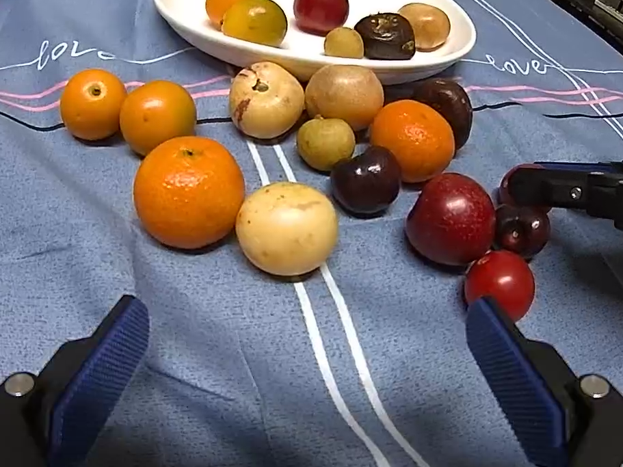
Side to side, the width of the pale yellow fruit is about 4 cm.
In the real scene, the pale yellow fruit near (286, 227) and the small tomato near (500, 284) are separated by 9 cm, point to point.
